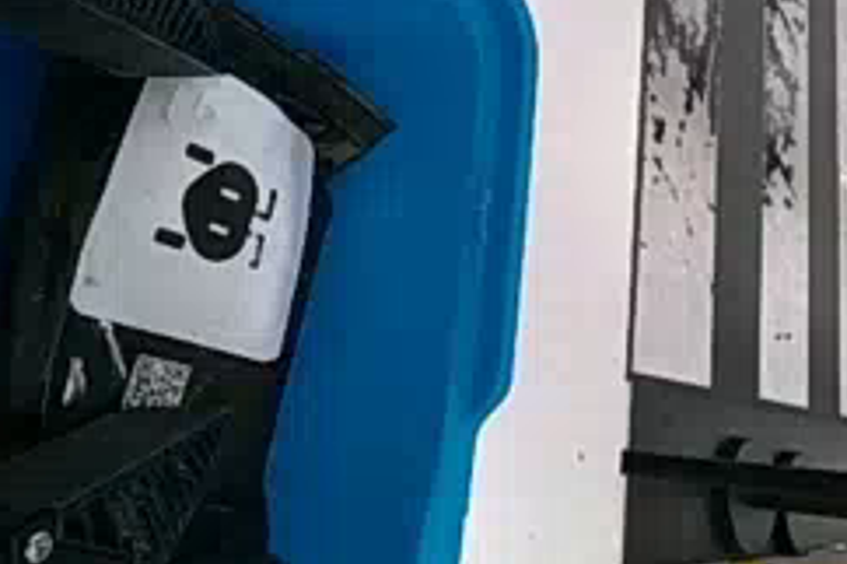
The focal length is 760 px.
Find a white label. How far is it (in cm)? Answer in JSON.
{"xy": [190, 253], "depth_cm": 18.3}
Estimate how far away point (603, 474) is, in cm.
35.1
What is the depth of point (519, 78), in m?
0.21
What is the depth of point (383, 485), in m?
0.20
